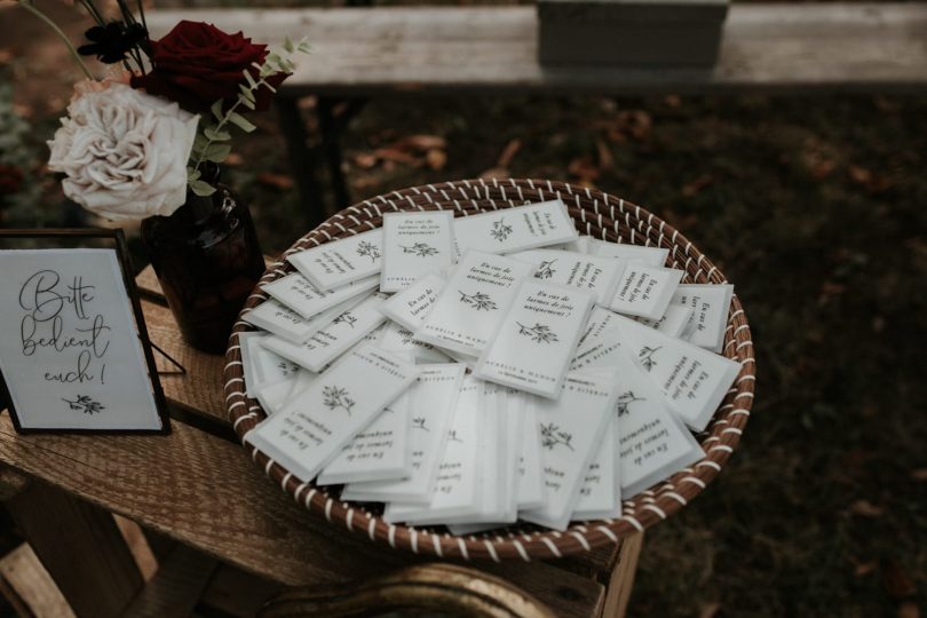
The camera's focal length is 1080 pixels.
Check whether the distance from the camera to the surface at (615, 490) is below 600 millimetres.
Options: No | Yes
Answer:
No
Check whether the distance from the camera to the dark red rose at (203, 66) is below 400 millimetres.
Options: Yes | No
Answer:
No
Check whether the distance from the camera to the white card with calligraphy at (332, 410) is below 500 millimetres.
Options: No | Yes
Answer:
No
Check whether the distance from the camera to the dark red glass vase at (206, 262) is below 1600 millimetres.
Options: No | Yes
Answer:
Yes
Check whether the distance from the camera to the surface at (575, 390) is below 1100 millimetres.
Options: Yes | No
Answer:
Yes
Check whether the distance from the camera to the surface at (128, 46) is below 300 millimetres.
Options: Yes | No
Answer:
No
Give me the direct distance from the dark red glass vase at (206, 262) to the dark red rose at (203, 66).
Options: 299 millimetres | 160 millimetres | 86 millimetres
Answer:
160 millimetres
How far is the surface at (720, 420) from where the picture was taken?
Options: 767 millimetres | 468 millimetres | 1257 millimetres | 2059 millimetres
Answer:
767 millimetres
